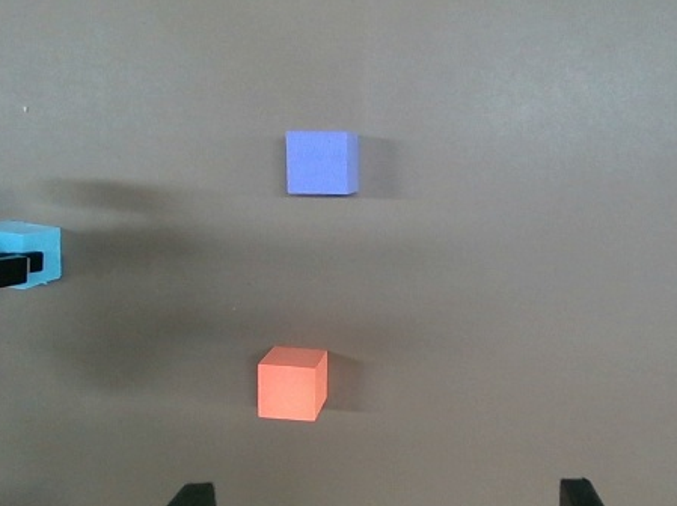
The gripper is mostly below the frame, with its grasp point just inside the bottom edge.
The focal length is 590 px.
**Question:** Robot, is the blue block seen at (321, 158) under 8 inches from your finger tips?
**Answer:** no

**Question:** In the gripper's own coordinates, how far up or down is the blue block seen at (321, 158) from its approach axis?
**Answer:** 5.0 inches up

